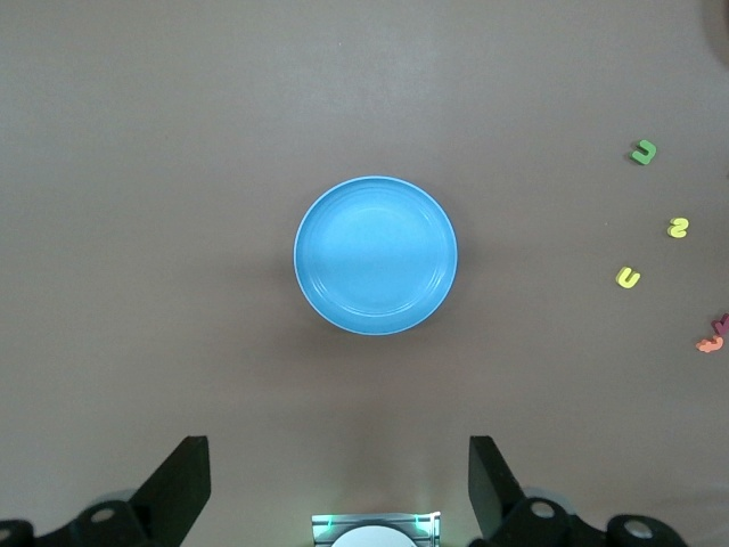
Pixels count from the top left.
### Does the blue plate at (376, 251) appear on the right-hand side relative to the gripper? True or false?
True.

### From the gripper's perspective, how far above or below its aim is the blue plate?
62 mm up.

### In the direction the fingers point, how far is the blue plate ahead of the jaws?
392 mm.

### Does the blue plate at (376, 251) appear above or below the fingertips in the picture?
Above.

